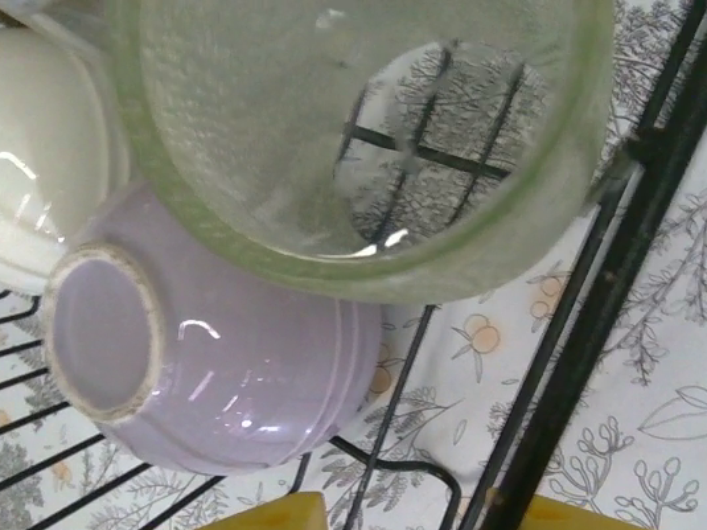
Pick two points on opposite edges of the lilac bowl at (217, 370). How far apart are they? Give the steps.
Actual size ≈ 9.8 cm
Edge pixels: (53, 274), (341, 426)
Size in pixels = √((341 − 53)² + (426 − 274)²) = 326 px
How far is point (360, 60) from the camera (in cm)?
19.9
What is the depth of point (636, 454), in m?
0.173
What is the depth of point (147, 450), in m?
0.151
